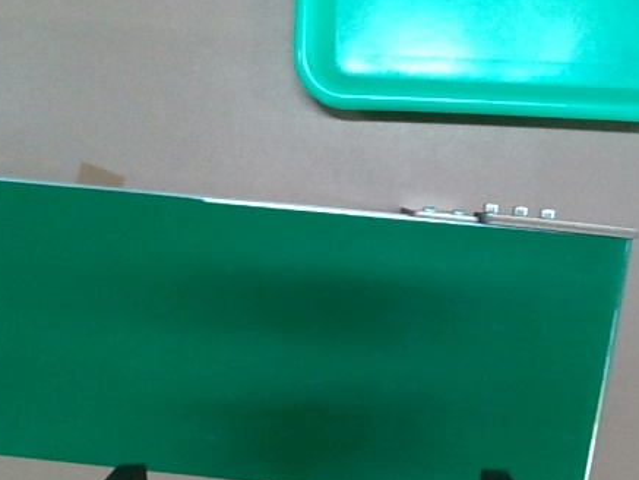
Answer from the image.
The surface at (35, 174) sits 36.8 centimetres from the camera.
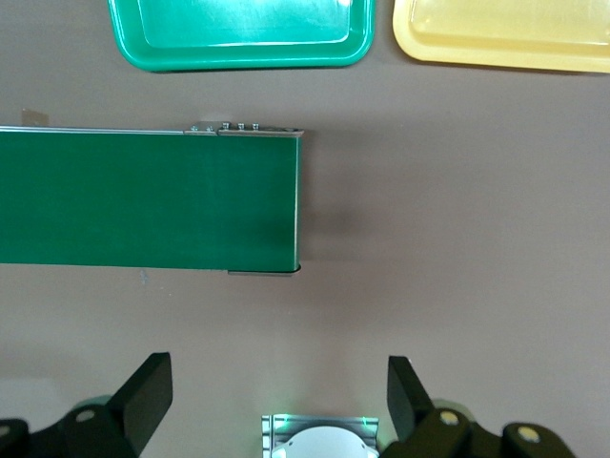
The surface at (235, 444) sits 65.1 centimetres from the camera.
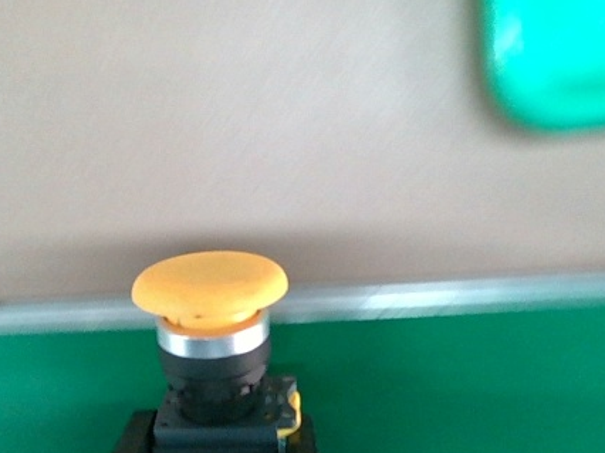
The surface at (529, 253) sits 25.0 centimetres from the camera.
